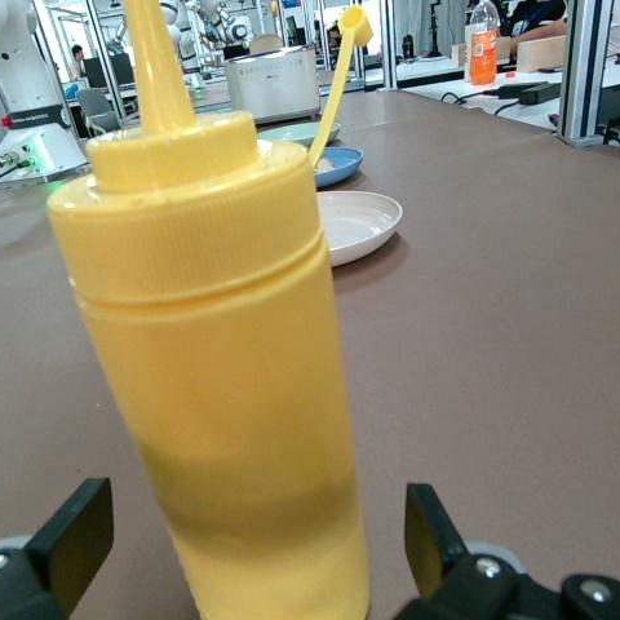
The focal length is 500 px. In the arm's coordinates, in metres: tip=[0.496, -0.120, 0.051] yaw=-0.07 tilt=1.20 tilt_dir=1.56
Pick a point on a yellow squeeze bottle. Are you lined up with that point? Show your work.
Yellow squeeze bottle: pixel (191, 242)
Spot straight below the gripper: (263, 494)
Error right in the image ≈ 0.007 m (as if seen from straight overhead; perspective puts the point's pixel left of the landing spot)
Error up in the image ≈ -0.029 m (as if seen from straight overhead; perspective puts the point's pixel above the landing spot)
Image right, in the arm's axes = (cos(yaw), sin(yaw)) = (cos(-0.07), sin(-0.07)) = (0.998, -0.070)
Image up, in the arm's axes = (-sin(yaw), cos(yaw)) = (0.070, 0.998)
Move = error right * image right + error up * image up = 0.007 * (0.998, -0.070) + (-0.029) * (0.070, 0.998) = (0.005, -0.029) m
Target = tip + move = (0.496, -0.120) + (0.005, -0.029) = (0.501, -0.149) m
Length of the move = sqrt(0.005^2 + (-0.029)^2) = 0.029 m
Lined up (within 0.02 m)? 0.029 >= 0.02, so no
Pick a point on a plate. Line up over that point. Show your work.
Plate: pixel (361, 220)
Spot straight below the gripper: (263, 494)
Error right in the image ≈ 0.078 m
Error up in the image ≈ 0.408 m
Image right, in the arm's axes = (cos(yaw), sin(yaw)) = (cos(-0.07), sin(-0.07)) = (0.998, -0.070)
Image up, in the arm's axes = (-sin(yaw), cos(yaw)) = (0.070, 0.998)
Move = error right * image right + error up * image up = 0.078 * (0.998, -0.070) + 0.408 * (0.070, 0.998) = (0.106, 0.402) m
Target = tip + move = (0.496, -0.120) + (0.106, 0.402) = (0.602, 0.282) m
Length of the move = sqrt(0.106^2 + 0.402^2) = 0.416 m
Lined up before moving (within 0.02 m)? 0.416 >= 0.02, so no
